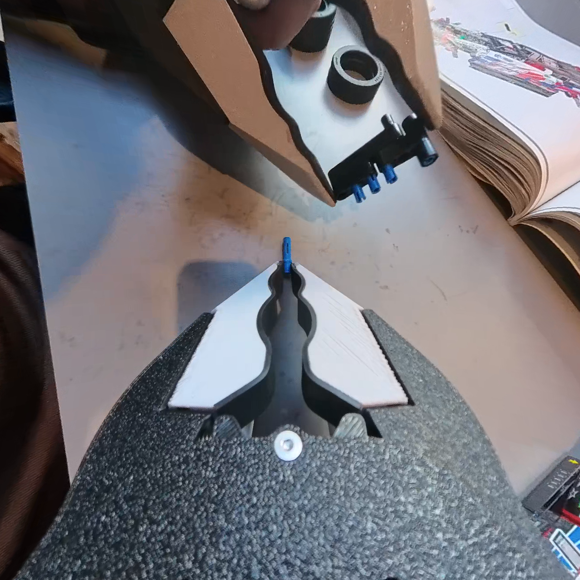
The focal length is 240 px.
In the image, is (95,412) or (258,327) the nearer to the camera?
(258,327)

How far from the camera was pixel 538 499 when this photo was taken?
0.454 feet

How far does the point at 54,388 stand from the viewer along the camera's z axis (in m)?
0.130

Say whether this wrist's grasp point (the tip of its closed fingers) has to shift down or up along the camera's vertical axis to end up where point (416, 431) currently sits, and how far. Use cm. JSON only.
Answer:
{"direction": "down", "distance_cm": 4.8}

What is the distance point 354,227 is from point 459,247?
8.2 cm

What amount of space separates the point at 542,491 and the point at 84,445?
25.1 centimetres

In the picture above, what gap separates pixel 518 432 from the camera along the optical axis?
15.3 cm

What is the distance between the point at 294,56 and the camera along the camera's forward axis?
200mm

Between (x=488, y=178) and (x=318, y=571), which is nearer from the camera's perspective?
(x=318, y=571)

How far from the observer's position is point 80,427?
0.119 metres

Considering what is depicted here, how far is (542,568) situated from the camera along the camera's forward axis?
0.131 ft

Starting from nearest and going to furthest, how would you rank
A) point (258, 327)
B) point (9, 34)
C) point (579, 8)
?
1. point (258, 327)
2. point (9, 34)
3. point (579, 8)

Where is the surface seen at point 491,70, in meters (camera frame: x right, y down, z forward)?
(0.160, -0.175, 0.194)

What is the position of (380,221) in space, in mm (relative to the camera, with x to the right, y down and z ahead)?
(65, -49, 175)

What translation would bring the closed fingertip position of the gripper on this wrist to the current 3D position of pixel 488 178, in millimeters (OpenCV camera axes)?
(155, -73, 37)

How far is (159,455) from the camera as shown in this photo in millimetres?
53

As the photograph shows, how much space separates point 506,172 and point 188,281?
23.5cm

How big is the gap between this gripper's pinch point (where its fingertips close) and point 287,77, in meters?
0.160

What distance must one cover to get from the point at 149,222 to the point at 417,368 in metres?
0.160

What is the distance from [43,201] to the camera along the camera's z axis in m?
0.142

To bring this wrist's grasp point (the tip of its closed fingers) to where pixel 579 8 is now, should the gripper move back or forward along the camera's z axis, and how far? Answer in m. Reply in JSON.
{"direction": "forward", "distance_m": 0.132}

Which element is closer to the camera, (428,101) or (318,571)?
(318,571)

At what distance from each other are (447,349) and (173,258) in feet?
0.598

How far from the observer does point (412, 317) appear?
161mm

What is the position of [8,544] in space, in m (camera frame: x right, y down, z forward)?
(-0.136, 0.122, 0.117)

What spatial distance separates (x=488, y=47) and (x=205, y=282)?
0.306 meters

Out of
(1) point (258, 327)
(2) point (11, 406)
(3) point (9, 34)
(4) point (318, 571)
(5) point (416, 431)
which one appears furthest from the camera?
(3) point (9, 34)
